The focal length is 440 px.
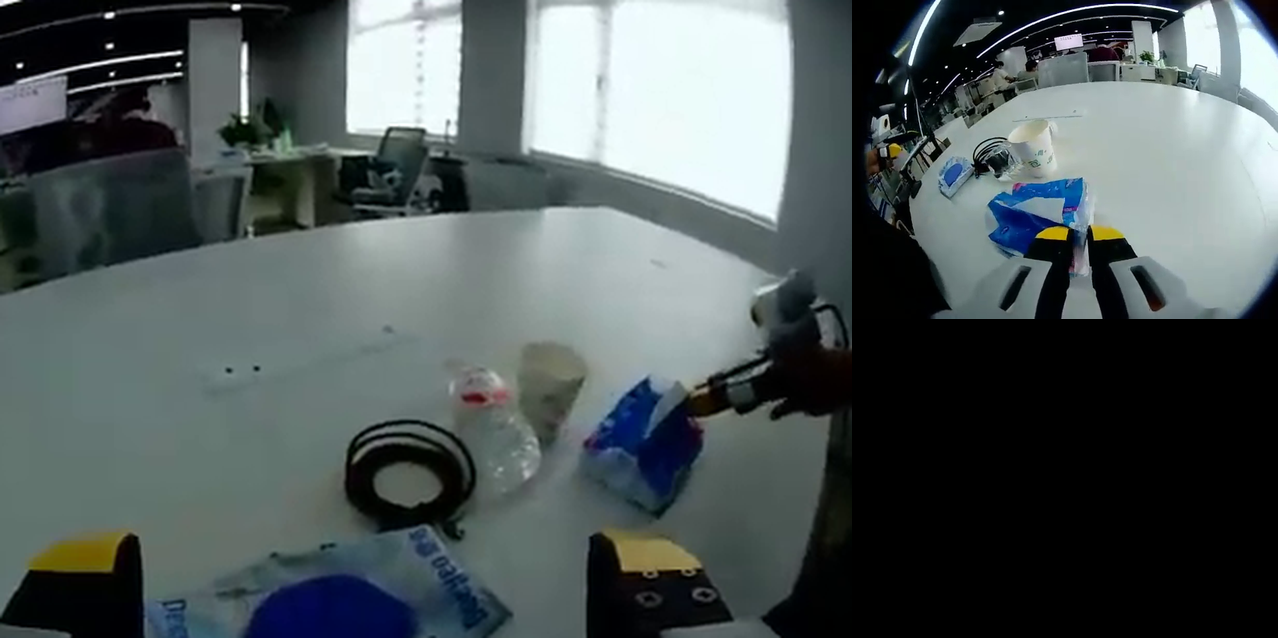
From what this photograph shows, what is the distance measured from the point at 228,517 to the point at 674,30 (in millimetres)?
2805

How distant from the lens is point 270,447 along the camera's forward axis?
39.3cm

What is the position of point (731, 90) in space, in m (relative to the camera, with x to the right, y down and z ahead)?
(1.635, -1.207, 1.655)

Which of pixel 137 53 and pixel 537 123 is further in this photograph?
pixel 137 53

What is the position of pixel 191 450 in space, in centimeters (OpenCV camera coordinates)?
(-23.2, 13.1, 37.7)

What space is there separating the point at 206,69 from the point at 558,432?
5.897 m

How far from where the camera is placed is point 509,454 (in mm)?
388

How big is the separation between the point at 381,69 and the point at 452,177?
2003 mm

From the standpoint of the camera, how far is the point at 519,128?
285.2cm

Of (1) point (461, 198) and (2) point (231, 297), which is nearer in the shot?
(2) point (231, 297)

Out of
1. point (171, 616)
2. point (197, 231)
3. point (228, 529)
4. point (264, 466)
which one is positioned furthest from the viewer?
point (197, 231)

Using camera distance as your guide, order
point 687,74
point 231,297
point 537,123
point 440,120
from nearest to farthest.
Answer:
point 231,297 → point 687,74 → point 537,123 → point 440,120

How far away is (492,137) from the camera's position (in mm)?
3076

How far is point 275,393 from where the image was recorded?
0.468 metres

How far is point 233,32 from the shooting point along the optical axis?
4.359 metres

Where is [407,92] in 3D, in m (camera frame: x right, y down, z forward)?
(-0.144, -2.131, 3.721)

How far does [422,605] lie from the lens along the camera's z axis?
254mm

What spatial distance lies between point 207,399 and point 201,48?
577.1 cm

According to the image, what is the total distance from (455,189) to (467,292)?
2.268 meters

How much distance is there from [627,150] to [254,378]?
2584mm

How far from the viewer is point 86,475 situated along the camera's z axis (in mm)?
323

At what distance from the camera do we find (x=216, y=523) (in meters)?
0.306
